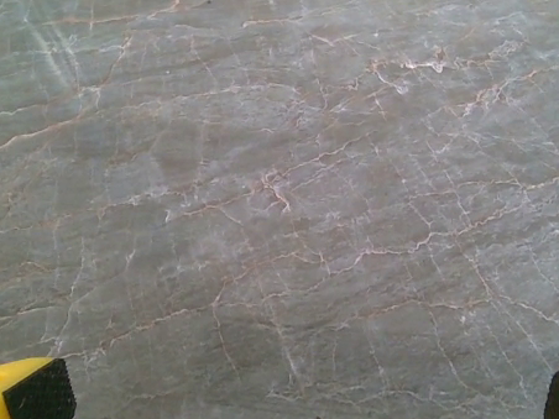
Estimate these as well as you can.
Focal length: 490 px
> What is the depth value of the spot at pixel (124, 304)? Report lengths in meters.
0.181 m
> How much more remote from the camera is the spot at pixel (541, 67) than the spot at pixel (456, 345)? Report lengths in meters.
0.076 m
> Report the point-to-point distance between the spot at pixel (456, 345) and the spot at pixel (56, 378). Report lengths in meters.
0.120 m
